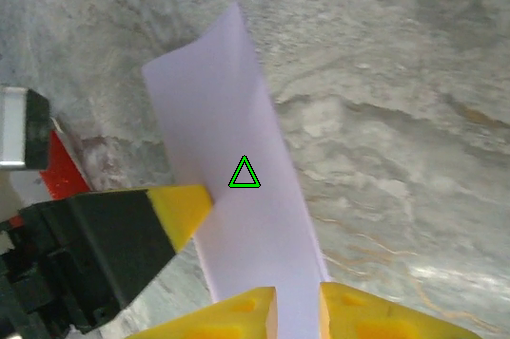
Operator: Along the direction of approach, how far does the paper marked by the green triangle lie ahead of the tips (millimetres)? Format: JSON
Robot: {"answer_mm": 117}
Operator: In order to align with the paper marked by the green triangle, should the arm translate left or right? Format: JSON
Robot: {"answer": "left"}
